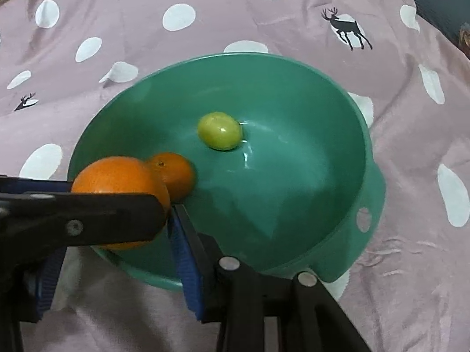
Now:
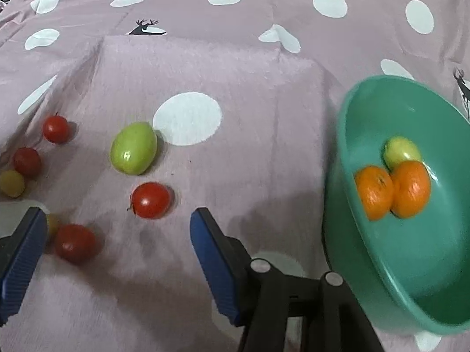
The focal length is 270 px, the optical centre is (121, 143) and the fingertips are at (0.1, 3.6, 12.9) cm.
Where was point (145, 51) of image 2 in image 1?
[17, 124]
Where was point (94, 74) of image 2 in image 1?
out of view
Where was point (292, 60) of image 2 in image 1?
[113, 91]
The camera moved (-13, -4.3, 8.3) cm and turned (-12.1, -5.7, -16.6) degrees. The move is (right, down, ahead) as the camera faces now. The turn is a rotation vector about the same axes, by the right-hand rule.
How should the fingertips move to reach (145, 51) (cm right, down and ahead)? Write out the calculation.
Match in image 1: (17, 124)
Lens distortion: too large to triangulate
Estimated depth ≈ 31.9 cm
Right of the camera ≈ 3.0 cm
Down from the camera ≈ -11.4 cm
From the fingertips = (right, down, depth) - fingertips = (3.0, -11.4, 31.9) - (0.1, 3.6, 12.9) = (2.9, -15.0, 19.0) cm
Would closing now pinch that exact spot? no
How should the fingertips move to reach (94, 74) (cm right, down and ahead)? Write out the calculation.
Match in image 1: out of view, so can't triangulate
Estimated depth ≈ 32.7 cm
Right of the camera ≈ -3.4 cm
Down from the camera ≈ -8.5 cm
From the fingertips = (right, down, depth) - fingertips = (-3.4, -8.5, 32.7) - (0.1, 3.6, 12.9) = (-3.5, -12.1, 19.8) cm
Would closing now pinch that exact spot? no
